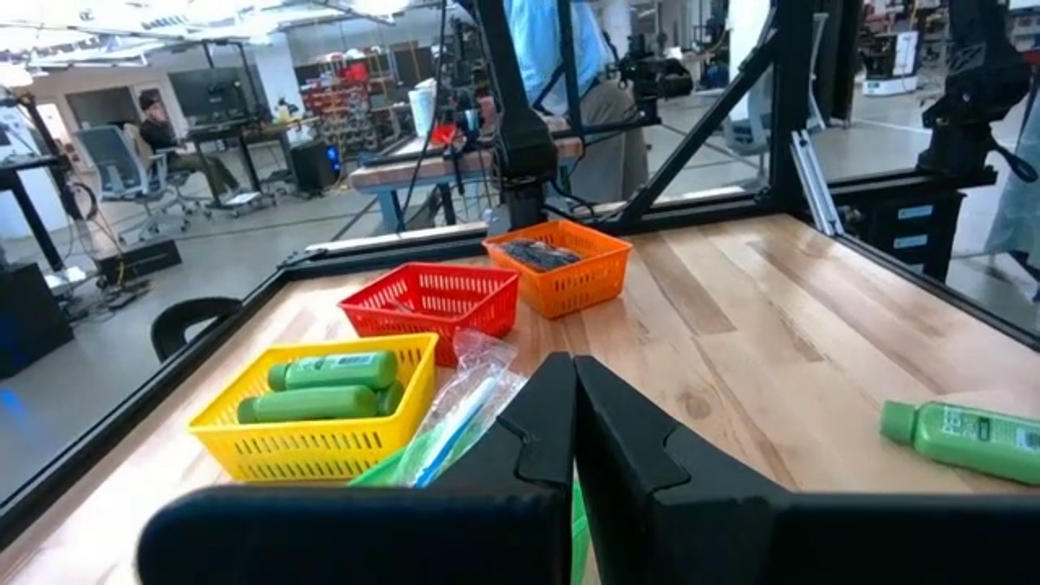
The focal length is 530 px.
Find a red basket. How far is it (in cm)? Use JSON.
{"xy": [457, 298], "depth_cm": 56.2}
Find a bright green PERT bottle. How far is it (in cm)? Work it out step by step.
Location: (977, 439)
Opposite edges: (957, 465), (968, 409)
Apparent size = sqrt((968 - 957)**2 + (465 - 409)**2) = 57 px
Real size ~ 3.2 cm
Distance from the camera = focal length * real size / apparent size = 530 * 3.2 / 57 = 29.8 cm
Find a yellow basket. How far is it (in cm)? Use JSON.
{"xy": [316, 449], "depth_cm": 34.4}
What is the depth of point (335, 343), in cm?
42.4
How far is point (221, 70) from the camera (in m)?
4.012
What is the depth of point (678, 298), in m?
0.539
